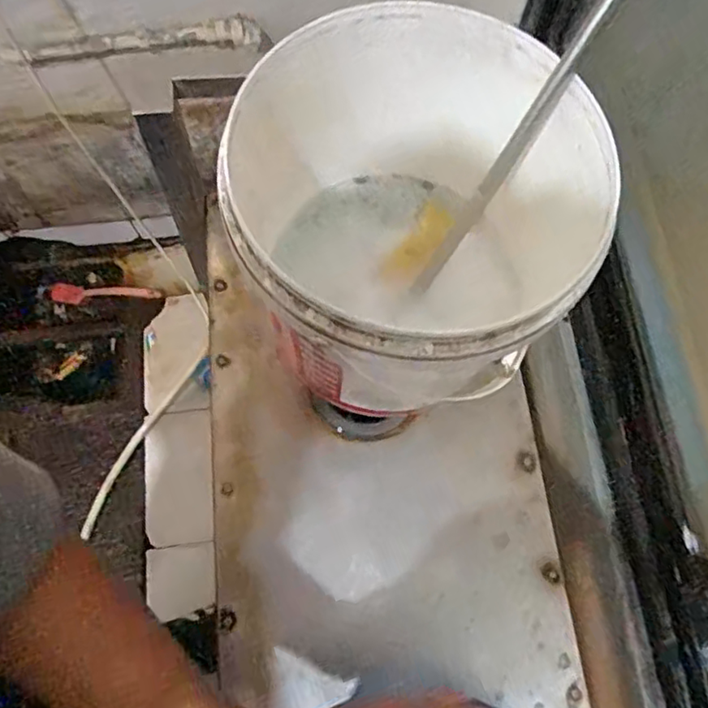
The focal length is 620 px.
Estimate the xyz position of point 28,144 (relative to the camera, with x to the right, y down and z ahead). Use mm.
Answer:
(-615, -396, 1159)

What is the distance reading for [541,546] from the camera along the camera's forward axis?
67.4cm

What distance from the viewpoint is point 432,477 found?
72.7cm

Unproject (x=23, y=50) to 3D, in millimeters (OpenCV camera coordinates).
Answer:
(-512, -471, 944)

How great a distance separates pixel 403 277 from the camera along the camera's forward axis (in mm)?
673

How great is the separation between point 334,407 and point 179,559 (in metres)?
0.82

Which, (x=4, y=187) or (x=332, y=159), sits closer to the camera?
(x=332, y=159)

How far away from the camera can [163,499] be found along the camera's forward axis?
135.9 cm

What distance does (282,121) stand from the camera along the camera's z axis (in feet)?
1.99

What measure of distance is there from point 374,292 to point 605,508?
368 mm

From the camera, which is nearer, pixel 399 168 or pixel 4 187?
pixel 399 168

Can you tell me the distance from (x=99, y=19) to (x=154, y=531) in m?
0.98

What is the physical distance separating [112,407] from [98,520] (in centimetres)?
23.9

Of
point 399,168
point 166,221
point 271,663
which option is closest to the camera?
point 271,663

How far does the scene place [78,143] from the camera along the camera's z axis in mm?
1181

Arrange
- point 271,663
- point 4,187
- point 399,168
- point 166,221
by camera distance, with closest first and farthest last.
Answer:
point 271,663
point 399,168
point 4,187
point 166,221

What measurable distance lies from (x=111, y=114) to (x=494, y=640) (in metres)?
1.06

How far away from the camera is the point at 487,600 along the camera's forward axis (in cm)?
66.4

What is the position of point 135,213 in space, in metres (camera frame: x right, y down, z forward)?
(-0.502, -0.324, 1.408)

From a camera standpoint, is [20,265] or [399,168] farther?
[20,265]

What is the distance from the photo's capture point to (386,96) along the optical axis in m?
0.60

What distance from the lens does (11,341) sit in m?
1.53

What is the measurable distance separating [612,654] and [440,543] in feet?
0.72
